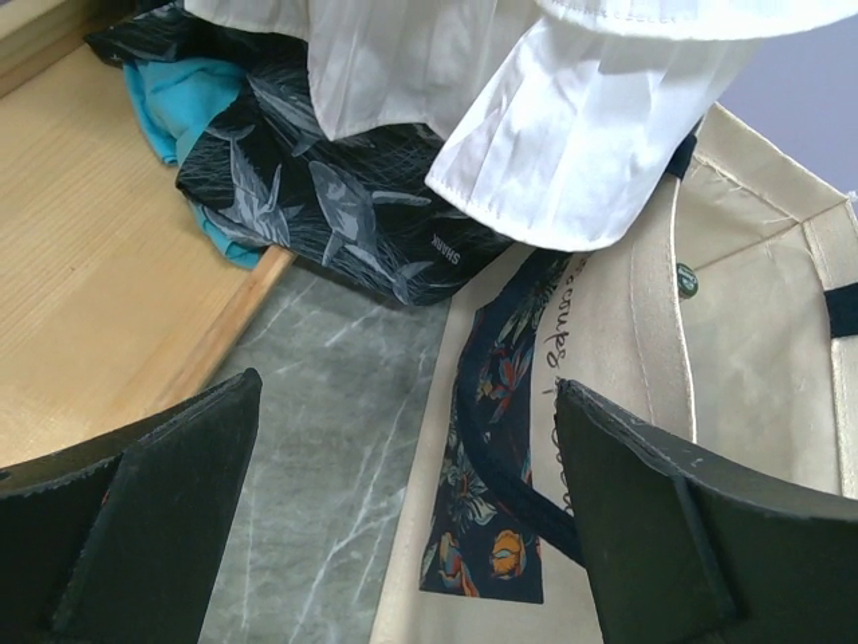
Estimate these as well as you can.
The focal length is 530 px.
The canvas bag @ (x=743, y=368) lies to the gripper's right.
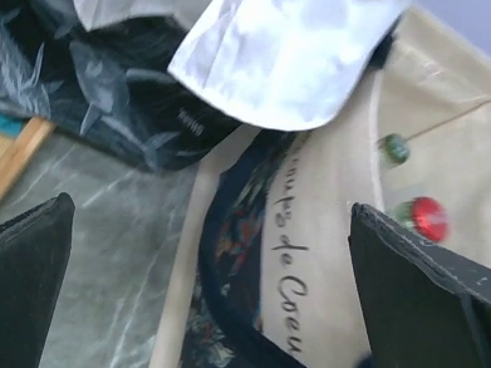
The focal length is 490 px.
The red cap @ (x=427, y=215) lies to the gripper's right.
